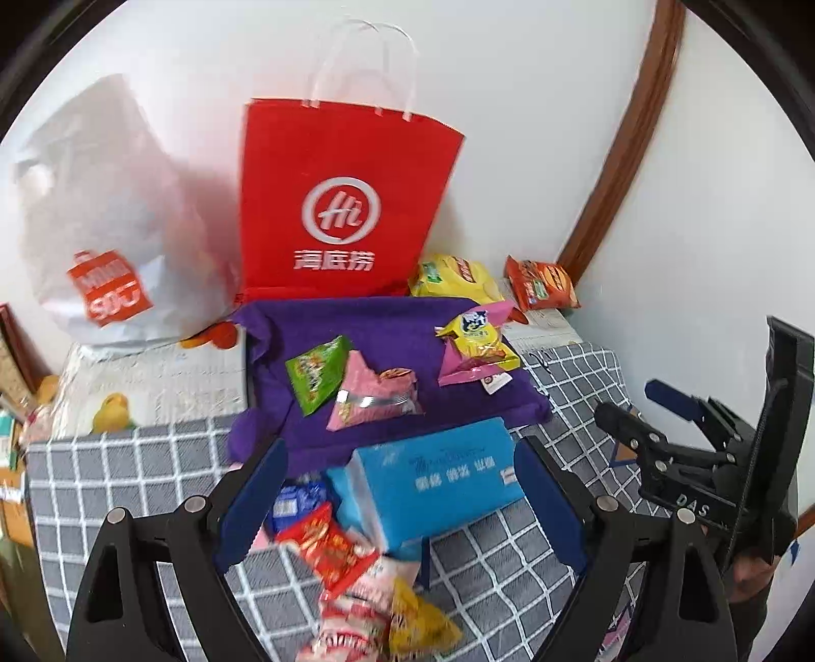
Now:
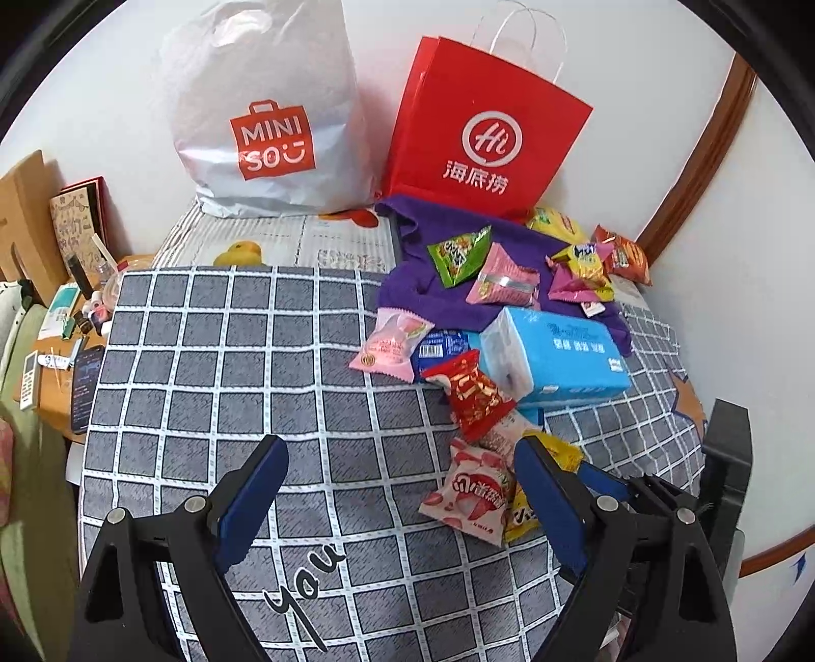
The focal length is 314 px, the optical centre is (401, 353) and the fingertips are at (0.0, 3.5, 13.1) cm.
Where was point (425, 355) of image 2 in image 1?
[279, 514]
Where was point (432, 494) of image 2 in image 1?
[304, 648]
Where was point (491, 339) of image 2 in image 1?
[351, 479]
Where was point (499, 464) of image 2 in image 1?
[369, 614]
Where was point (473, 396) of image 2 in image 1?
[326, 560]
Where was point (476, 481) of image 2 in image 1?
[344, 635]
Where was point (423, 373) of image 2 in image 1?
[277, 537]
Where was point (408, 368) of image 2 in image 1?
[262, 534]
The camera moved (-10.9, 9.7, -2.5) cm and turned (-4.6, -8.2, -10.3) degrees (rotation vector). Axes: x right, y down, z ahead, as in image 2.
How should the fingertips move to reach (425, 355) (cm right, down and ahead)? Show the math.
In image 1: (279, 514)
Lens distortion: too large to triangulate
Estimated depth ≈ 27.3 cm
Right of the camera = (x − centre x) × depth / focal length = (425 − 401) × 27.3 / 314 = 2.1 cm
Down from the camera = (y − centre y) × depth / focal length = (355 − 353) × 27.3 / 314 = 0.2 cm
From the fingertips = (right, down, depth) − fingertips = (2.1, 0.2, 27.3) − (0.0, 3.5, 13.1) = (2.1, -3.3, 14.2) cm
Would the fingertips close on that exact spot? no
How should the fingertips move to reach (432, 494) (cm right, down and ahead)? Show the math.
In image 1: (304, 648)
Lens distortion: too large to triangulate
Estimated depth ≈ 20.4 cm
Right of the camera ≈ 2.2 cm
Down from the camera ≈ 9.9 cm
From the fingertips = (right, down, depth) − fingertips = (2.2, 9.9, 20.4) − (0.0, 3.5, 13.1) = (2.2, 6.4, 7.3) cm
Would the fingertips close on that exact spot? no
